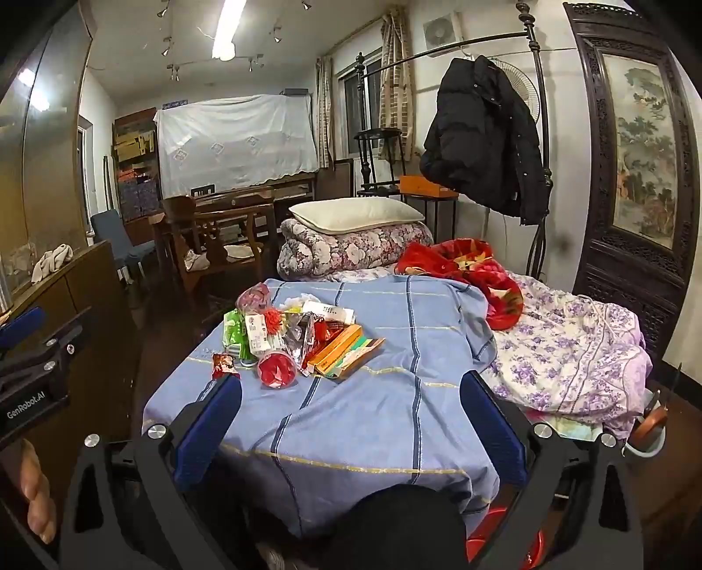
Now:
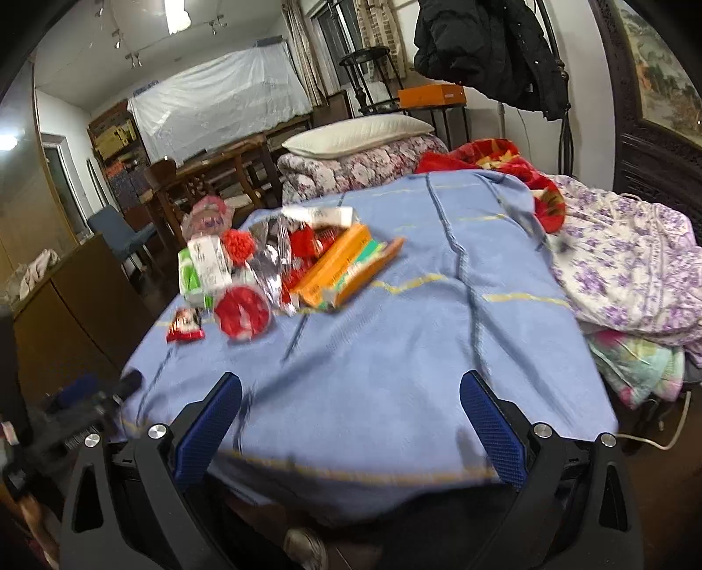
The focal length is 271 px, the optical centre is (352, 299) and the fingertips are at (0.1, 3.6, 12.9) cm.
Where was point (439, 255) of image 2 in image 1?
[404, 355]
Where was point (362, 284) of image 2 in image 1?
[355, 366]
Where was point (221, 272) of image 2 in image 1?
[264, 340]
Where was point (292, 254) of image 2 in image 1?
[314, 339]
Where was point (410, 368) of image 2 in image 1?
[378, 418]
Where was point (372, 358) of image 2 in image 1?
[357, 409]
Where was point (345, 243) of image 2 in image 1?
[346, 336]
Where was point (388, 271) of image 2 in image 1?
[372, 360]
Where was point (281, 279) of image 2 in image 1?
[302, 352]
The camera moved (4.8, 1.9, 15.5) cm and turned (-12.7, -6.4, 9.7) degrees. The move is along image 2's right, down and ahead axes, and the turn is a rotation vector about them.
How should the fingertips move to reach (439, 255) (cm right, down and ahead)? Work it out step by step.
Same point in image 1: (404, 355)
Lens distortion: too large to triangulate
Depth by eye ≈ 23.3 cm
Right of the camera ≈ 7.8 cm
Down from the camera ≈ -3.9 cm
Offset = (right, down, depth) - fingertips = (7.8, -3.9, 23.3) - (0.1, 3.6, 12.9) = (7.7, -7.5, 10.4) cm
Would closing now pinch that exact spot? no
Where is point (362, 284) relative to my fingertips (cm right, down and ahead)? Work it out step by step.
Same point in image 1: (355, 366)
Lens distortion: small
Corrected for the turn = (355, 366) rotated by (12.7, 6.4, -9.7) degrees = (391, 301)
Parallax in x = 391 - 362 = 29 px
Pixels from centre = 391 - 352 = 39 px
Depth = (focal length * move right - pixels from centre * move ahead) / parallax = (271 * 4.8 - 39 * 15.5) / 29 = (1300.8 - 604.5) / 29 = 696.3 / 29 = 24.0 cm
Right of the camera = (x - centre x) * depth / focal length = (362 - 352) * 24.0 / 271 = 0.9 cm
Down from the camera = (y - centre y) * depth / focal length = (284 - 299) * 24.0 / 271 = -1.3 cm
Offset = (right, down, depth) - fingertips = (0.9, -1.3, 24.0) - (0.1, 3.6, 12.9) = (0.8, -4.9, 11.1) cm
Would closing now pinch that exact spot? no
